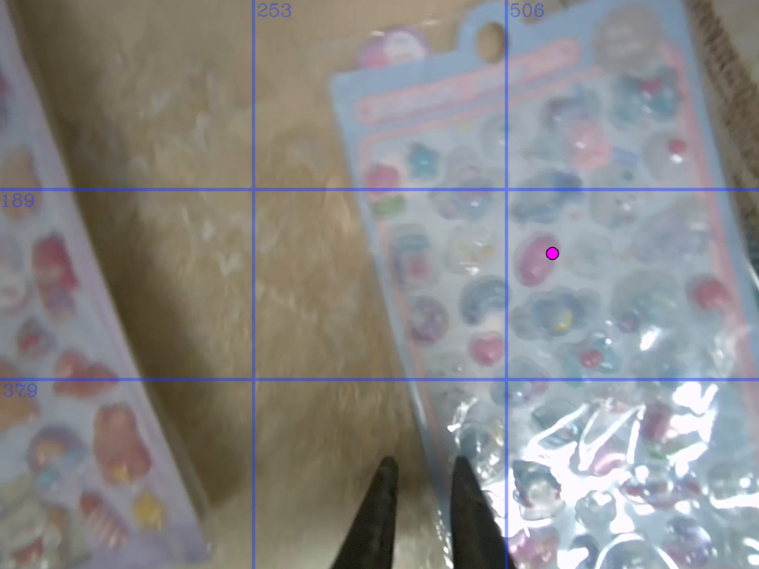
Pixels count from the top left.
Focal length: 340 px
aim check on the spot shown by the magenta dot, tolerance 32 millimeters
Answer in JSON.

{"value": false}

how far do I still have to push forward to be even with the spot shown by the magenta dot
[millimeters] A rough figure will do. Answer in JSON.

{"value_mm": 26}

